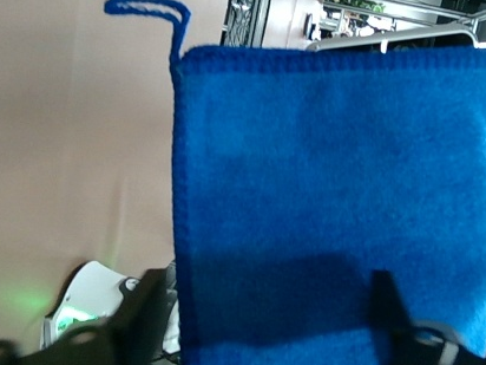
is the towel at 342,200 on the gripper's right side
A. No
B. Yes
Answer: B. Yes
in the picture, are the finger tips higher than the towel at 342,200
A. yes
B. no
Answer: B. no
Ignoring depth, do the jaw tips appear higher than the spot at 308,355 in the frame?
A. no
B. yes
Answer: B. yes
